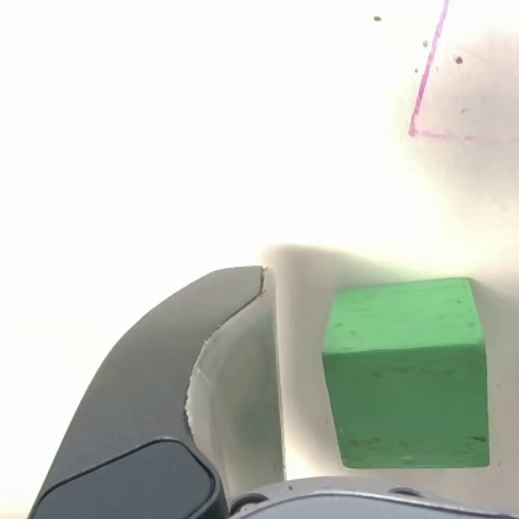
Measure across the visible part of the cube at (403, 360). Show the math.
Actual span ≈ 5.4 cm
Endpoints: (399, 283), (410, 467)
Apparent span = √((410 − 399)² + (467 − 283)²) = 184 px
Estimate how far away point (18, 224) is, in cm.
18.4
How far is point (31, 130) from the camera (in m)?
0.166
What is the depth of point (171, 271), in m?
0.180
